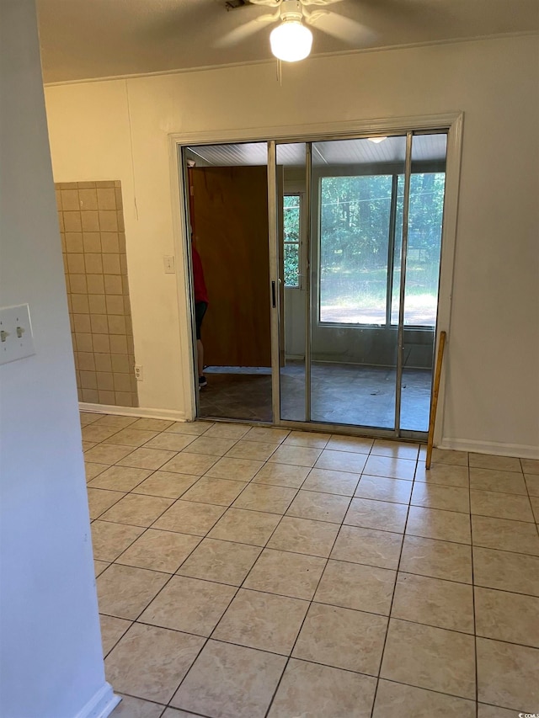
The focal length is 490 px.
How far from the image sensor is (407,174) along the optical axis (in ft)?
9.80

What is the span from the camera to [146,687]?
1.53m

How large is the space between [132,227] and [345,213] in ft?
5.00

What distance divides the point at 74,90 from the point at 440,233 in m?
2.68

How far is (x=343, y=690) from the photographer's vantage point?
58.9 inches

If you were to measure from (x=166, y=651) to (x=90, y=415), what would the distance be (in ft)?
8.58

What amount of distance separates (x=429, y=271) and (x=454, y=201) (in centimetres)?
45

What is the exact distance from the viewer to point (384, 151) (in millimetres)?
3098

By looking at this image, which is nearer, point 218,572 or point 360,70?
point 218,572

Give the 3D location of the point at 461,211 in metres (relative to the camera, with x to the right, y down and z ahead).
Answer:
(1.13, -0.87, 2.90)

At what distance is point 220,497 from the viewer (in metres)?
2.64

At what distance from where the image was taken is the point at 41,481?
3.90ft

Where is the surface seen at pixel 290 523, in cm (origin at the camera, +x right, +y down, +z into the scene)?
(10, 80, 239)

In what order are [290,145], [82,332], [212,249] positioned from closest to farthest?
[290,145] → [82,332] → [212,249]

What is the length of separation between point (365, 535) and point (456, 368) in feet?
4.35

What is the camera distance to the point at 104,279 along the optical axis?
3705mm

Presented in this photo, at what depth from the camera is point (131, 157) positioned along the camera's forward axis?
344 centimetres

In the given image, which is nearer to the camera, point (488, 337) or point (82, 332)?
point (488, 337)

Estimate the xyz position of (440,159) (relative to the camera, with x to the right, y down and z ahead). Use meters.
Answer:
(1.05, -1.22, 3.00)

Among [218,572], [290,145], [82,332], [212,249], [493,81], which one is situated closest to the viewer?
[218,572]

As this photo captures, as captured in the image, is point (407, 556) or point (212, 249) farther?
point (212, 249)

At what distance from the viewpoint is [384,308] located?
349 centimetres

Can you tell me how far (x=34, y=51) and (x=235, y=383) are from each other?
3.81 m
